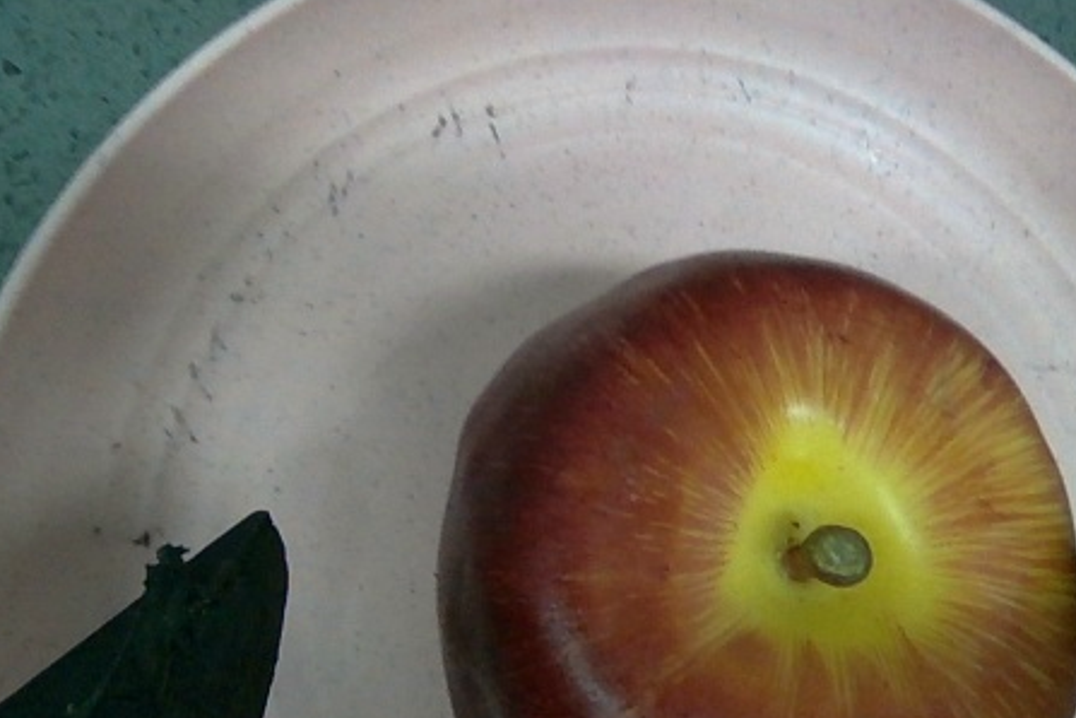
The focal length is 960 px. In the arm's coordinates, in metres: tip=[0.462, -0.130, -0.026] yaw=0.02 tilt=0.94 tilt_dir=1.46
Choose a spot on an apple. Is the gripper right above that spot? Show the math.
Apple: at (761, 589)
Where the gripper would land: (682, 547)
Offset right in the picture: about 0.006 m
Offset up in the picture: about -0.006 m
Picture right, in the arm's axes = (cos(yaw), sin(yaw)) = (cos(0.02), sin(0.02)) = (1.000, 0.020)
Picture up, in the arm's axes = (-sin(yaw), cos(yaw)) = (-0.020, 1.000)
Move = offset right * picture right + offset up * picture up = 0.006 * (1.000, 0.020) + (-0.006) * (-0.020, 1.000) = (0.006, -0.006) m
Target = tip + move = (0.462, -0.130) + (0.006, -0.006) = (0.468, -0.136) m
Distance to move = sqrt(0.006^2 + (-0.006)^2) = 0.008 m
Lined up (within 0.02 m)? 0.008 < 0.02, so yes
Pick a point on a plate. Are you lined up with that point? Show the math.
Plate: at (422, 242)
Where the gripper would land: (682, 547)
Offset right in the picture: about -0.030 m
Offset up in the picture: about 0.063 m
Picture right, in the arm's axes = (cos(yaw), sin(yaw)) = (cos(0.02), sin(0.02)) = (1.000, 0.020)
Picture up, in the arm's axes = (-sin(yaw), cos(yaw)) = (-0.020, 1.000)
Move = offset right * picture right + offset up * picture up = -0.030 * (1.000, 0.020) + 0.063 * (-0.020, 1.000) = (-0.031, 0.062) m
Target = tip + move = (0.462, -0.130) + (-0.031, 0.062) = (0.431, -0.068) m
Distance to move = sqrt((-0.031)^2 + 0.062^2) = 0.069 m
Lined up (within 0.02 m)? 0.069 >= 0.02, so no
